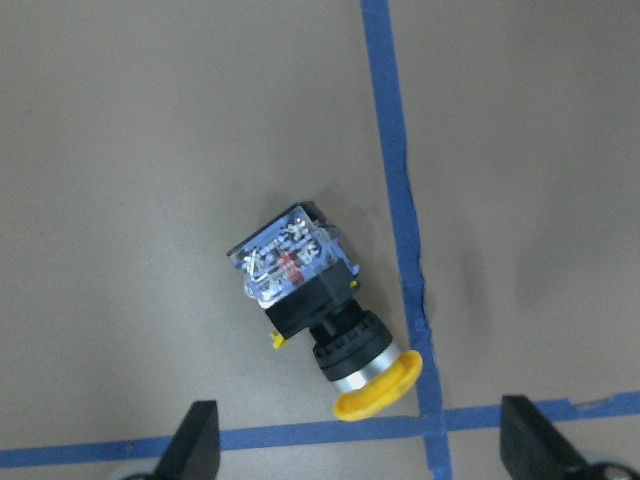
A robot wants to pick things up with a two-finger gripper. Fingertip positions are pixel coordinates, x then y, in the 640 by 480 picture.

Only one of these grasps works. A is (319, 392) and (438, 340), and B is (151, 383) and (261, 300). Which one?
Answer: A

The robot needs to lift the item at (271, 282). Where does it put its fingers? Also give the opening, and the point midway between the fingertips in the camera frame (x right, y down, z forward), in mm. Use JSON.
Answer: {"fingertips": [[260, 343], [391, 260]], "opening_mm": 64, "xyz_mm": [1, 24, 184]}

